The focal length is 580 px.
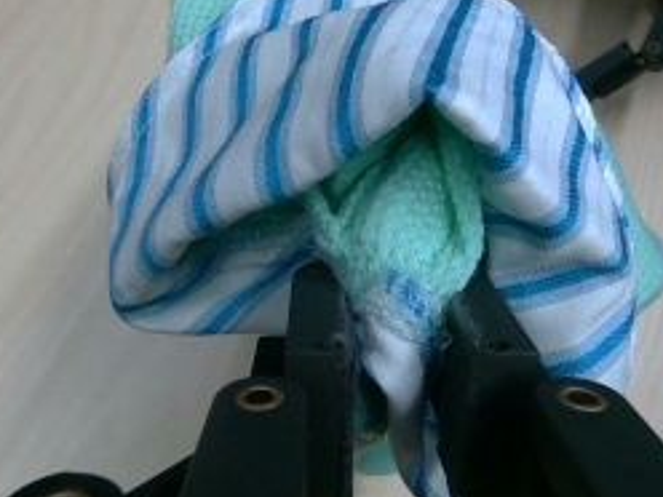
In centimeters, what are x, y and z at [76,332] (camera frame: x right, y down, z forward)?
(-10.6, 3.5, 23.9)

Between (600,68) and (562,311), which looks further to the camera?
(600,68)

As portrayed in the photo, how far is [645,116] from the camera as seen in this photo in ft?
1.00

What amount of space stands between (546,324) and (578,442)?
0.04 meters

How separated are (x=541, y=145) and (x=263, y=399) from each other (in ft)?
0.18

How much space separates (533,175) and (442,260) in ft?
0.06

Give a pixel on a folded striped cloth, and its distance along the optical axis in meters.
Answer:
[370, 121], 0.082 meters

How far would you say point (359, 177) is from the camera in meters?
0.10

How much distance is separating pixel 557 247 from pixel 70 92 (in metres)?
0.26

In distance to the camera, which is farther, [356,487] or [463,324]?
[356,487]

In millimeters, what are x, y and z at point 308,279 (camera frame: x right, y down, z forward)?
(-4, 5, 94)

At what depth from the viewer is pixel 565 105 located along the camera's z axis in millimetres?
95

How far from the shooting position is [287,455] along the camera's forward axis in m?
0.06

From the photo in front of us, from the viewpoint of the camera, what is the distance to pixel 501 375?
0.07 meters

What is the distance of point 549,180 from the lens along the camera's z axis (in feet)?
0.28

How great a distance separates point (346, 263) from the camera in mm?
92

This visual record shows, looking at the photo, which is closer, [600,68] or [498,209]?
[498,209]

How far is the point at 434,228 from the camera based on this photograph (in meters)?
0.09
